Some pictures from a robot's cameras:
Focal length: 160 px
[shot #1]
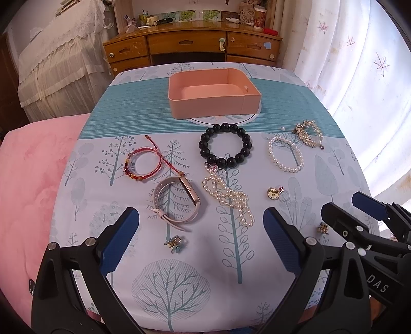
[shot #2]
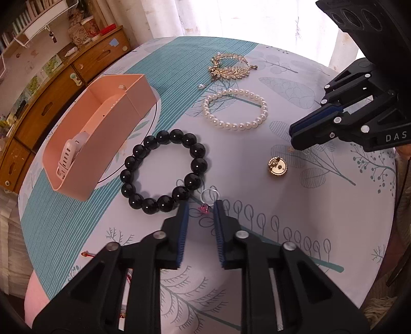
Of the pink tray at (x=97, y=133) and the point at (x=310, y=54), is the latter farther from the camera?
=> yes
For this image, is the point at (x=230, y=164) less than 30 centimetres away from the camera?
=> yes
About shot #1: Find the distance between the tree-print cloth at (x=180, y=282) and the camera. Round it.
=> 15 centimetres
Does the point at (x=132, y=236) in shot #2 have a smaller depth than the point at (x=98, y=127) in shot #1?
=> yes
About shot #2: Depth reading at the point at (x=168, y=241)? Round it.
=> 7 centimetres
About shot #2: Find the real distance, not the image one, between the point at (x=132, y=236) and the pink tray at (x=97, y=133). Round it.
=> 11 centimetres
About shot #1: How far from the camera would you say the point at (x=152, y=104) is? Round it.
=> 33 centimetres
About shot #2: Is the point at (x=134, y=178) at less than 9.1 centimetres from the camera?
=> no
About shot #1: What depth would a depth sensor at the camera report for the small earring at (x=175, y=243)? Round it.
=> 17 centimetres
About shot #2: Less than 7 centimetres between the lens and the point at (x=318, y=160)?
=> no
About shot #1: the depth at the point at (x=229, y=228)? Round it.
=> 19 centimetres
